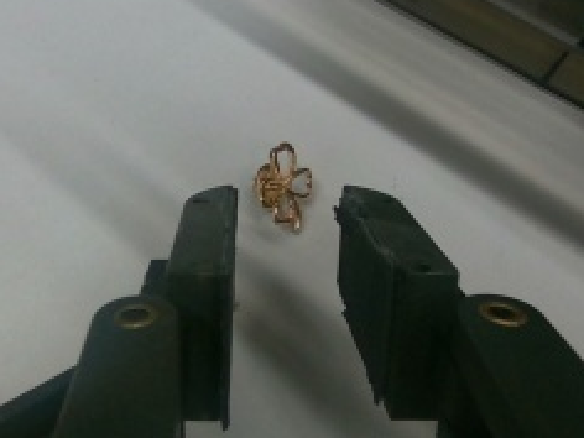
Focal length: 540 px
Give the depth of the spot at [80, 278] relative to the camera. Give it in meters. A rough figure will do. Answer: 0.12 meters.
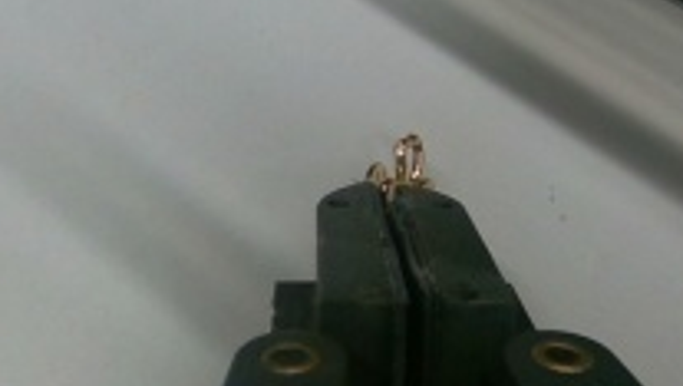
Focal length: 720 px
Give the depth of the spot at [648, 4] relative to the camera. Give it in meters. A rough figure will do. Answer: 0.15 meters.
